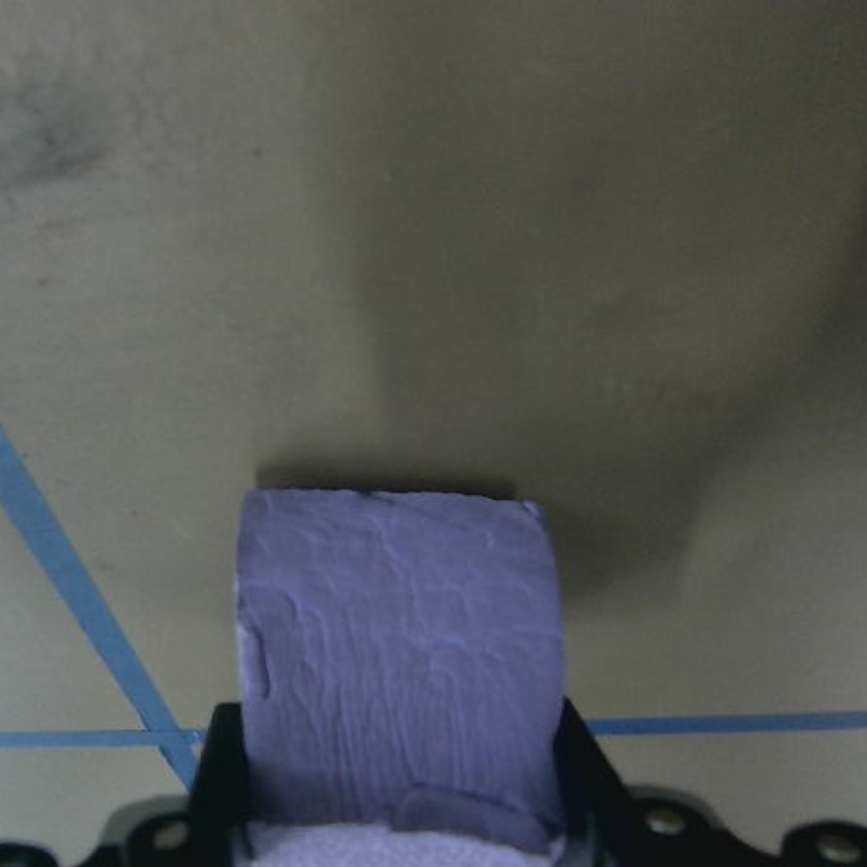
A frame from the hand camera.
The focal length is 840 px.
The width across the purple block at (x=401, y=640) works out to 54 millimeters.
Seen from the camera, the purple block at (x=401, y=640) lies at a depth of 140 millimeters.
